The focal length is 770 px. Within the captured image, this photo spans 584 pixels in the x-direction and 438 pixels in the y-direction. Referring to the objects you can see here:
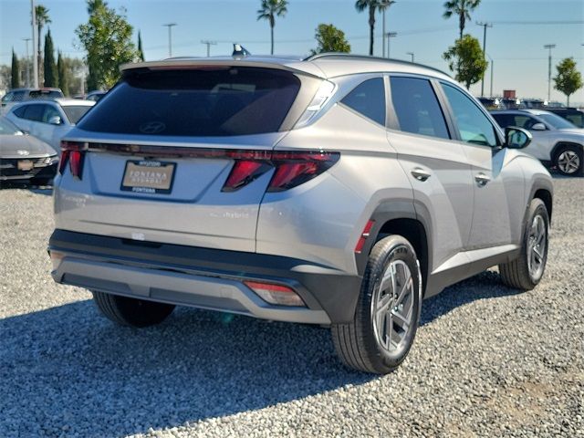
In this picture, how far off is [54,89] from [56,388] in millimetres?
26209

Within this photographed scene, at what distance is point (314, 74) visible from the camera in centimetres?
402

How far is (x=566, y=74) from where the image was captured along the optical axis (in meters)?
68.7

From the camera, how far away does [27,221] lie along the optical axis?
10242mm

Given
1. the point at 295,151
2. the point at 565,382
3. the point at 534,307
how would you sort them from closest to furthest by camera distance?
the point at 295,151 < the point at 565,382 < the point at 534,307

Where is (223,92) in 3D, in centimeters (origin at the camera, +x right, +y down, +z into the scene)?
(-35, -65, 392)

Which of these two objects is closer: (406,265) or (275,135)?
(275,135)

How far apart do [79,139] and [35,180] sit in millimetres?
10745

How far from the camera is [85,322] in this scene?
5.36 m

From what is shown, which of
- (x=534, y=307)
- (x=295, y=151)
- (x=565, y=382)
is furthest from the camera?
(x=534, y=307)

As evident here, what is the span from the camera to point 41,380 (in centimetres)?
420

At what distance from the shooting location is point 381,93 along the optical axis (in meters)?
4.57

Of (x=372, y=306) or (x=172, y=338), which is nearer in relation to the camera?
(x=372, y=306)

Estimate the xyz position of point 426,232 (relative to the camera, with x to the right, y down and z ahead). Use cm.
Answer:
(81, 8, 463)

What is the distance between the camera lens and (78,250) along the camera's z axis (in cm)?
416

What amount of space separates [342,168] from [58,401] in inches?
73.4

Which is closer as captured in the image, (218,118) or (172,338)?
(218,118)

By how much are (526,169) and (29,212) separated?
24.6 feet

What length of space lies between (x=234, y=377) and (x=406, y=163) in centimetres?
158

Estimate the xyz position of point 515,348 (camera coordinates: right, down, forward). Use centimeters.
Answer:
(144, 83, 493)

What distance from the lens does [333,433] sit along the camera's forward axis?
3580mm

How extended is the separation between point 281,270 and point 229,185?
48 centimetres

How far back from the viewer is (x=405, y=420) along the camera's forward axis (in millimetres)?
3758
